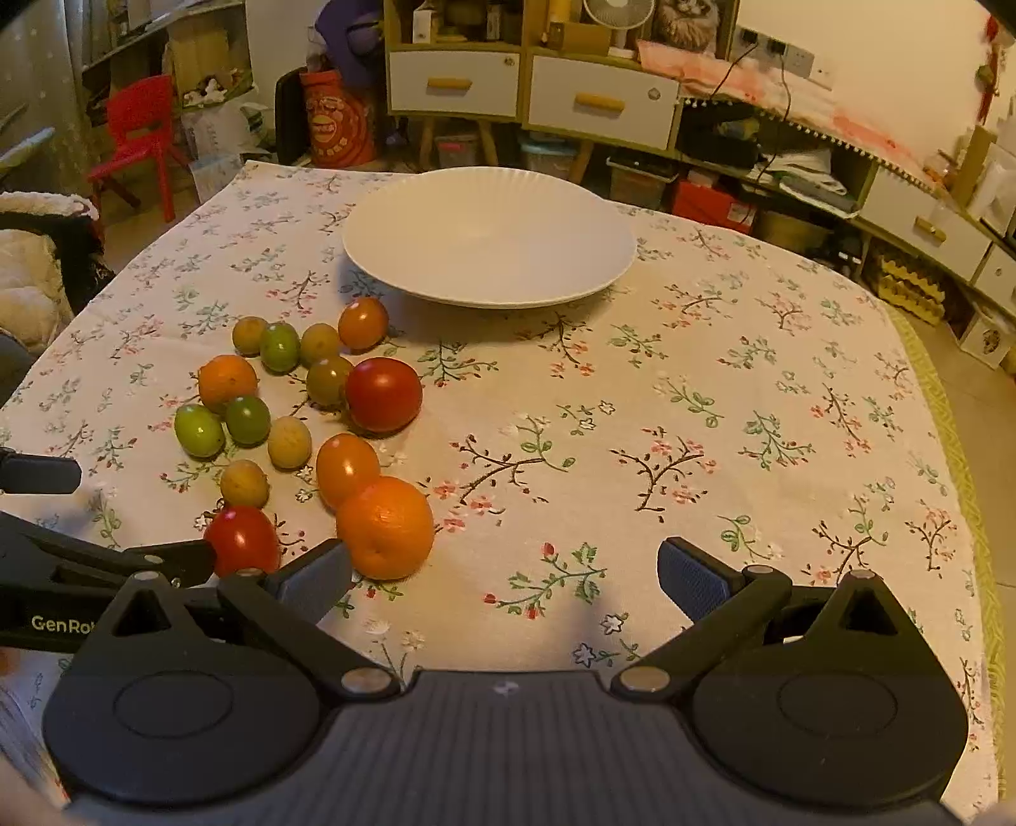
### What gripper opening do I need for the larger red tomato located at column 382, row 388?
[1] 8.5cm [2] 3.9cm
[2] 3.9cm

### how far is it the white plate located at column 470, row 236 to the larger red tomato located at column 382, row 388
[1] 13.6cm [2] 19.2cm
[2] 19.2cm

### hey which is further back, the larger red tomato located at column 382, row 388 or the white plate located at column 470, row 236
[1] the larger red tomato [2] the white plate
[2] the white plate

